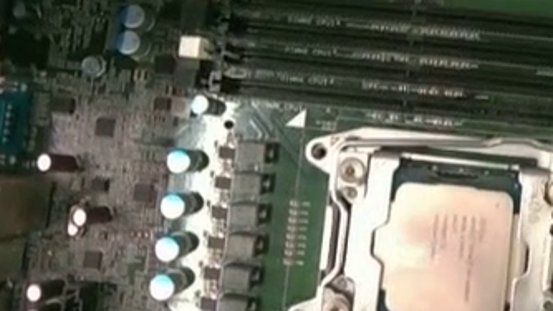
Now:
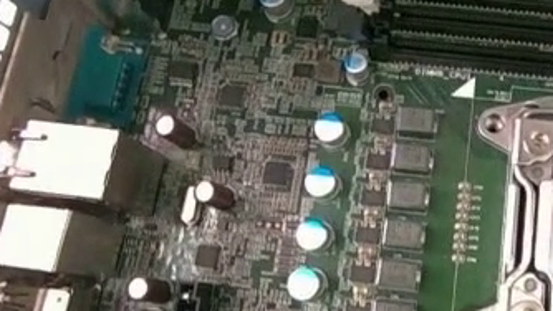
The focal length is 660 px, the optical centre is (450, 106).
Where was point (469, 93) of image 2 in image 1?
[300, 123]
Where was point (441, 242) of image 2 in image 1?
[275, 248]
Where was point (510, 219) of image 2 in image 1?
[328, 232]
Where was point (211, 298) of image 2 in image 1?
[97, 293]
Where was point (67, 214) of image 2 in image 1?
out of view
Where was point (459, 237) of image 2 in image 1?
[289, 245]
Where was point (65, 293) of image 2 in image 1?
out of view
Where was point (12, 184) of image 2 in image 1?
out of view
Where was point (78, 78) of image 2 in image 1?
out of view
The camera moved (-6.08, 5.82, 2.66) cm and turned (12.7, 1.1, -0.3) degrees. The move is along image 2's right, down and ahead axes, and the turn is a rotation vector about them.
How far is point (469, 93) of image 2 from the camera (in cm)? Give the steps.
In image 1: (300, 123)
Lens distortion: small
Without the rotation = (300, 123) rotated by (-12.7, -1.1, 0.3) degrees = (281, 272)
Parallax in x = 281 − 469 = -188 px
Pixels from centre = 281 − 450 = -169 px
Depth = (focal length × move right − pixels from centre × move ahead) / parallax = (660 × (-6.08) − (-169) × 2.66) / (-188) = (-4012.8 − (-449.54)) / (-188) = -3563.26 / (-188) = 19.0 cm
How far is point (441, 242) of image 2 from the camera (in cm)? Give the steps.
In image 1: (275, 248)
Lens distortion: small
Without the rotation = (275, 248) rotated by (-12.7, -1.1, 0.3) degrees = (246, 412)
Parallax in x = 246 − 441 = -195 px
Pixels from centre = 246 − 450 = -204 px
Depth = (focal length × move right − pixels from centre × move ahead) / parallax = (660 × (-6.08) − (-204) × 2.66) / (-195) = (-4012.8 − (-542.64)) / (-195) = -3470.16 / (-195) = 17.8 cm
